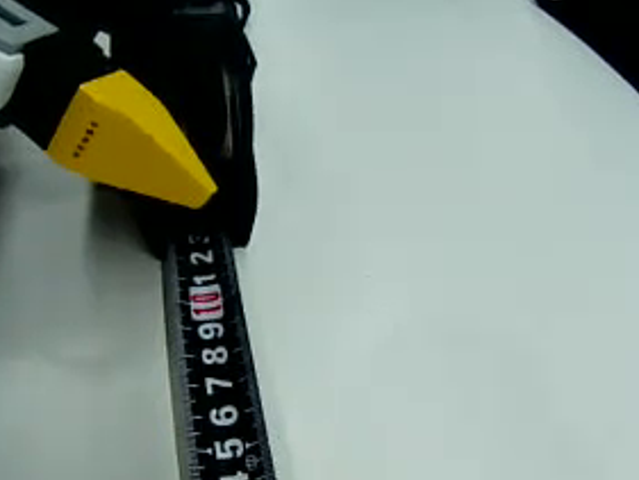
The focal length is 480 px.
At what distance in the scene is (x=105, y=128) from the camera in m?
0.123

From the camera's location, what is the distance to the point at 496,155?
9.47 inches

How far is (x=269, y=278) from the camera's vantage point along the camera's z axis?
0.173 meters

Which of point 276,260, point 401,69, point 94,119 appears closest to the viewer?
point 94,119

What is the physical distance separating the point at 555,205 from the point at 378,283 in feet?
0.371

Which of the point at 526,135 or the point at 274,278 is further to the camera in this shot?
the point at 526,135

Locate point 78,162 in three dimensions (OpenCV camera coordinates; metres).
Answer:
(-0.068, -0.026, 0.127)

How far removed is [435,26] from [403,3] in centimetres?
4.6

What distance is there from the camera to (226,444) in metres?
0.120

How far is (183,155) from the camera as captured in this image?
13.2 cm

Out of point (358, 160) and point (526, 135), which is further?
point (526, 135)

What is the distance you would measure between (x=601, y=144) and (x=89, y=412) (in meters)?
0.318

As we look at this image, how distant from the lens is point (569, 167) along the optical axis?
248 mm

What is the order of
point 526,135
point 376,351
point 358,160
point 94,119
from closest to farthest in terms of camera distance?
point 94,119, point 376,351, point 358,160, point 526,135

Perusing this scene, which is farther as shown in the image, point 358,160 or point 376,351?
point 358,160

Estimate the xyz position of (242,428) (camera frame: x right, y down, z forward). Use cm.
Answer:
(-2.1, 5.2, 12.4)

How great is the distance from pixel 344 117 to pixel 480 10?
261 millimetres

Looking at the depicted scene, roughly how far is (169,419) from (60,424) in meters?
0.037

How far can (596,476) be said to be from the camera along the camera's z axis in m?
0.136

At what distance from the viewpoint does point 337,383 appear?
0.149 m

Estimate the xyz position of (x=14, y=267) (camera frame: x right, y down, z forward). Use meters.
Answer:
(-0.122, 0.005, 0.168)

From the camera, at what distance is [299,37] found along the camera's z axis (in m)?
0.306

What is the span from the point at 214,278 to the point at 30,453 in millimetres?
84
